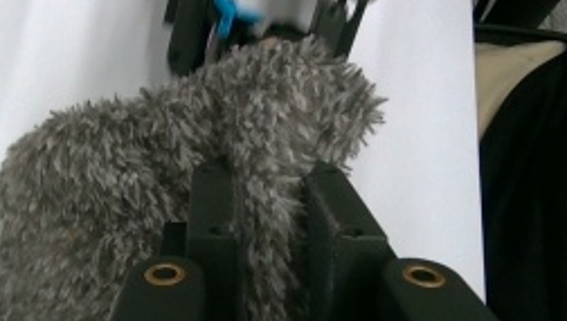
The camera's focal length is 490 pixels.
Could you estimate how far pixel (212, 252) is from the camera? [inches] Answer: Approx. 2.9 in.
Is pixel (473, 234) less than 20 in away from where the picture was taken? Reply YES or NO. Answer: YES.
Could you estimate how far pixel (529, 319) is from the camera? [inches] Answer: Approx. 10.6 in.
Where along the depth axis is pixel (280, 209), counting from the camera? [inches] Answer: Approx. 3.5 in.
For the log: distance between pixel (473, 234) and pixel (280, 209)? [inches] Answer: Approx. 5.3 in.
